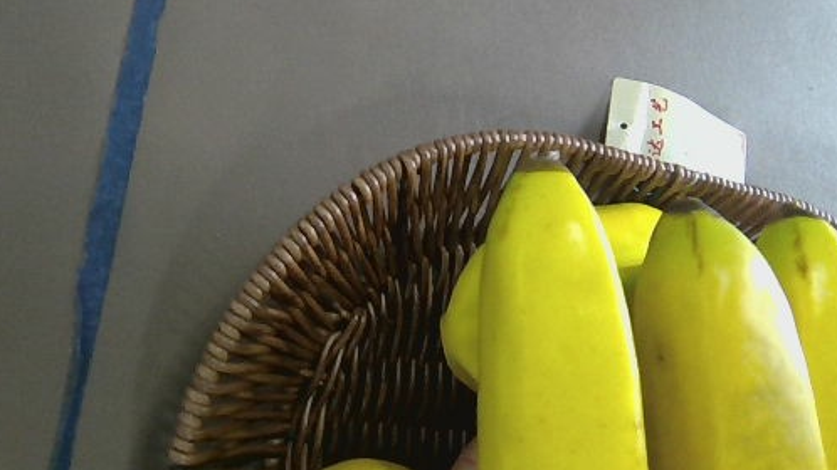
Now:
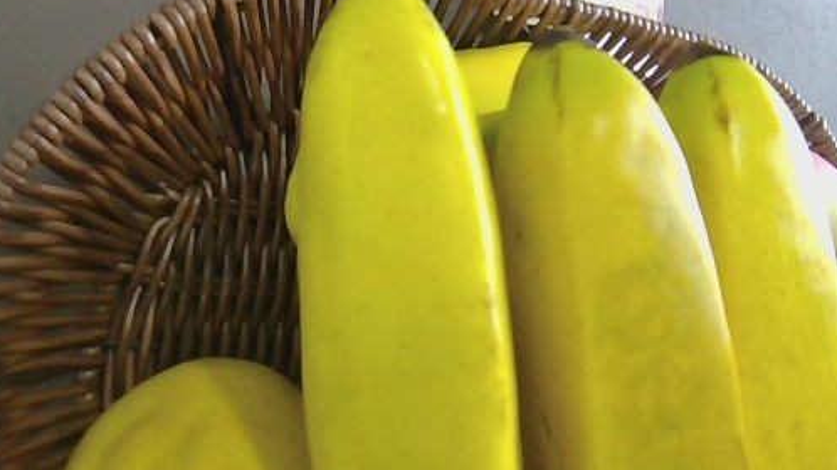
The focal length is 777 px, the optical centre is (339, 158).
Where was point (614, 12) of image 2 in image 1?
[709, 177]
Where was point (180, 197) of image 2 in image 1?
[350, 316]
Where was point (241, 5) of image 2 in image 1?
[418, 171]
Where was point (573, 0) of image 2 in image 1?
[676, 166]
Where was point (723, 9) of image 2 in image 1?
[797, 163]
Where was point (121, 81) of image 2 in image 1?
[330, 229]
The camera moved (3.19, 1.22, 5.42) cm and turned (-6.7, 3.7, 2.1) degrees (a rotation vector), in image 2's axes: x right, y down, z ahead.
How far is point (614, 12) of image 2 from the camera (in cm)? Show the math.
Match in image 1: (709, 177)
Lens distortion: small
Without the rotation = (709, 177) rotated by (6.7, -3.7, -2.1) degrees = (650, 74)
Parallax in y = 74 - 12 = 62 px
Pixels from centre = 74 - 158 = -84 px
Depth = (focal length × move down - pixels from centre × move ahead) / parallax = (777 × 1.22 - (-84) × 5.42) / 62 = (947.94 - (-455.28)) / 62 = 1403.22 / 62 = 22.6 cm
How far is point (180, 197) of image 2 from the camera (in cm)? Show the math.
Match in image 1: (350, 316)
Lens distortion: small
Without the rotation = (350, 316) rotated by (6.7, -3.7, -2.1) degrees = (304, 224)
Parallax in x = 304 - 180 = 124 px
Pixels from centre = 304 - 339 = -35 px
Depth = (focal length × move right - pixels from centre × move ahead) / parallax = (777 × 3.19 - (-35) × 5.42) / 124 = (2478.63 - (-189.7)) / 124 = 2668.33 / 124 = 21.5 cm
